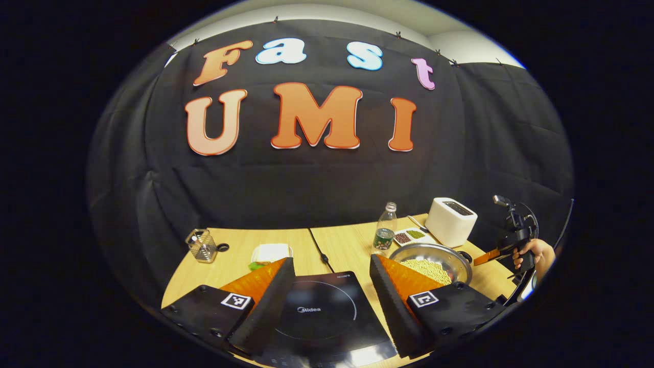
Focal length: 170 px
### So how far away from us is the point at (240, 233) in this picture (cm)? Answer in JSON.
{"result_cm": 61.2}

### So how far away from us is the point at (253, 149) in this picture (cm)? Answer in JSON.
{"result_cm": 56.4}

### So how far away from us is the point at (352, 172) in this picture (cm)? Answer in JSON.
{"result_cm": 66.6}

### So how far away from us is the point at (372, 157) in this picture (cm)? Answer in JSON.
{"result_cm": 65.3}

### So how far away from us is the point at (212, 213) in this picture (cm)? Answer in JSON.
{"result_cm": 64.2}

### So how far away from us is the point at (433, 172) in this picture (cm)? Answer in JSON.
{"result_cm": 75.1}

